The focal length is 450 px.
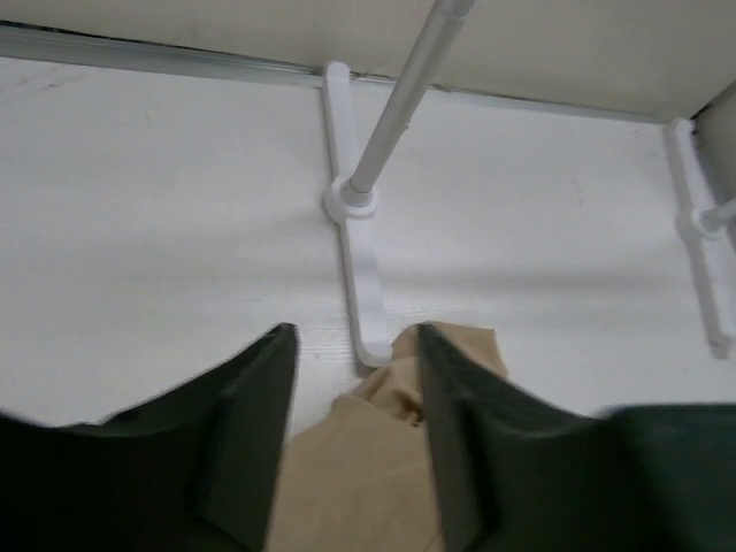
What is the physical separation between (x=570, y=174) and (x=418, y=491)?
0.472m

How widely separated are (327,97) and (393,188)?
13.6 centimetres

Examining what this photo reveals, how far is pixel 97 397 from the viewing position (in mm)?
378

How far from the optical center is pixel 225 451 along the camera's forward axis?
0.262 feet

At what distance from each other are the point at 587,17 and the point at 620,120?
0.648 ft

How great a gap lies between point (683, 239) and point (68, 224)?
0.763 m

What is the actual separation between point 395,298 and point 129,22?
420 mm

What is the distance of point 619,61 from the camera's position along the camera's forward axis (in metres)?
0.637

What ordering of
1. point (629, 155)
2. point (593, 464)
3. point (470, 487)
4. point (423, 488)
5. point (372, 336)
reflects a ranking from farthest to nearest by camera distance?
point (629, 155)
point (372, 336)
point (423, 488)
point (470, 487)
point (593, 464)

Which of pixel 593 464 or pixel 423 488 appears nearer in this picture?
pixel 593 464

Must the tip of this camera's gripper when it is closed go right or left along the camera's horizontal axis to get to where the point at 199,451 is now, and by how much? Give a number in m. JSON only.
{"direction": "left", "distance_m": 0.020}

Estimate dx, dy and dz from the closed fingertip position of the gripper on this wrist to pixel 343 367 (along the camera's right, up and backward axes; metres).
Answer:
(-0.022, -0.067, -0.294)

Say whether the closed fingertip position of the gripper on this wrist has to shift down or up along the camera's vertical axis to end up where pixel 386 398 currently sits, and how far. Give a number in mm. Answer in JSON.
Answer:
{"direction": "down", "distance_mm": 86}

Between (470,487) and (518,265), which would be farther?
(518,265)

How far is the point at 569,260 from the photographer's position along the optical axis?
0.567m

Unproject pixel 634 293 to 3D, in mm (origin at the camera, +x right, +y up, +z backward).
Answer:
(340, -15, -577)

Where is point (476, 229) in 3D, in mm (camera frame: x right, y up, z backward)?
(128, 64, -545)

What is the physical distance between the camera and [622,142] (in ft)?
2.217

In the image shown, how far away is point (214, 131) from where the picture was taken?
49.5cm

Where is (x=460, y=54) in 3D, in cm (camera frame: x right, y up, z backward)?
(11.8, 30.0, -58.8)

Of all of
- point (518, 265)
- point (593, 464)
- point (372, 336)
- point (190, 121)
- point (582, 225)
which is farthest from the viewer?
point (582, 225)

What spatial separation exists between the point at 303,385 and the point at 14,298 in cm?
26.3

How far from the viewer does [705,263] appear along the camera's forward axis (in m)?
0.607

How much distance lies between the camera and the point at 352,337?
45.6 centimetres

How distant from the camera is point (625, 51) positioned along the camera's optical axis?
0.620m

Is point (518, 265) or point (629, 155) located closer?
point (518, 265)

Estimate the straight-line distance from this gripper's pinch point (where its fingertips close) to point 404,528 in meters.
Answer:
0.288
